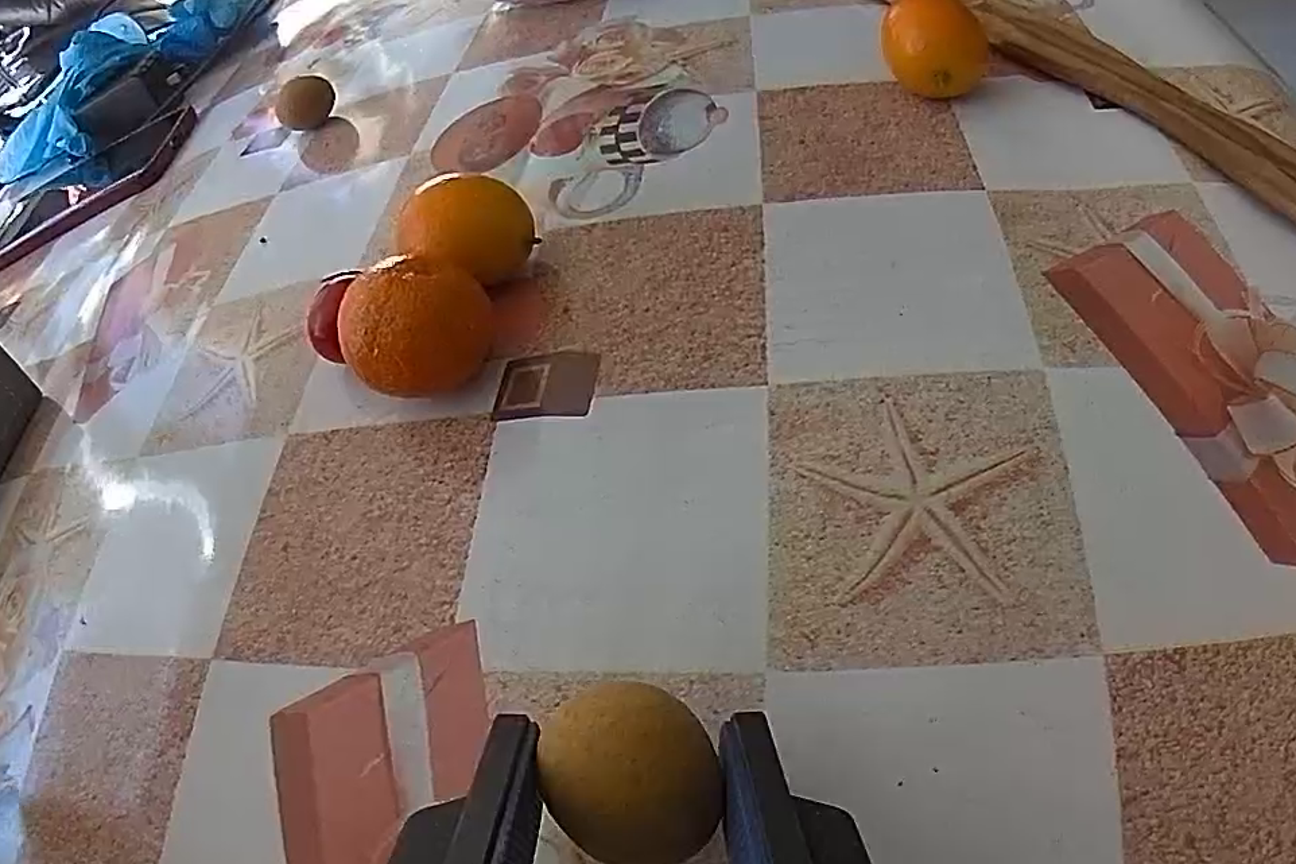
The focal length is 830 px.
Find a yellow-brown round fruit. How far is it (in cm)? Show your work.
Location: (625, 756)
Endpoints: (559, 825), (704, 729)
Apparent size = √((704 - 559)² + (825 - 729)²) = 174 px
True size ≈ 2.4 cm
Distance from the camera = focal length · true size / apparent size = 830 · 2.4 / 174 = 11.4 cm
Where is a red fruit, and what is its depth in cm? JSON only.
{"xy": [326, 299], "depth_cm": 20.6}
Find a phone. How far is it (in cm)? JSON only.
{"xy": [147, 154], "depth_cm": 37.1}
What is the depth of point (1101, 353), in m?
0.16
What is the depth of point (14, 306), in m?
0.34
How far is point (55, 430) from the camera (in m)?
0.25
